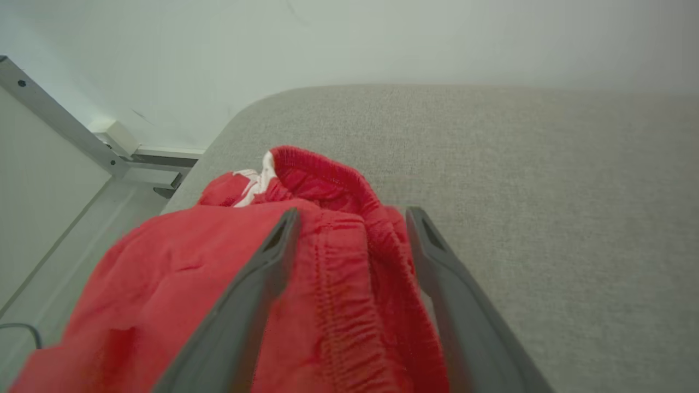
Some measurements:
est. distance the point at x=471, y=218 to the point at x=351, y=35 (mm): 307
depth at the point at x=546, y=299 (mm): 135
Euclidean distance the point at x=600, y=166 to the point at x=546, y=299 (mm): 126
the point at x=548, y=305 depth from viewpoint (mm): 133
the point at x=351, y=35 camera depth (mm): 353
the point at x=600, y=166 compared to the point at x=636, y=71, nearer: point at x=600, y=166
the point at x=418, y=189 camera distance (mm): 197
